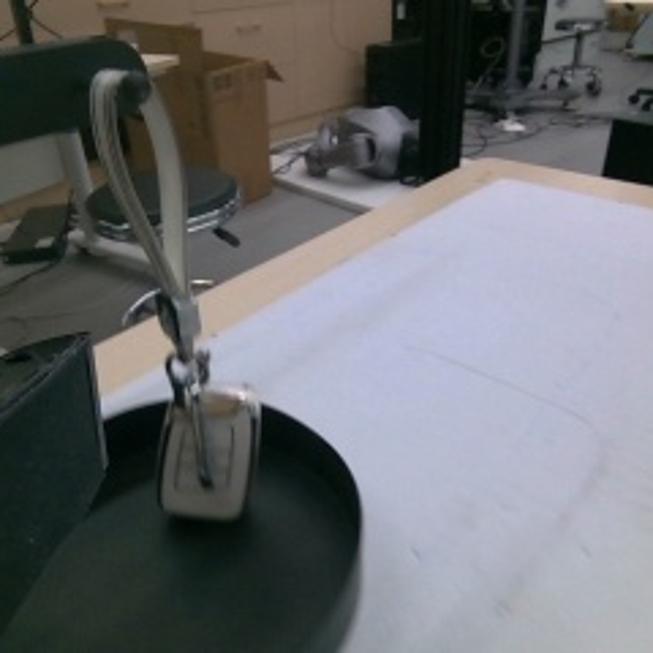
The silver key fob at x=210, y=450: how wide? In centimetres, please.
4.2

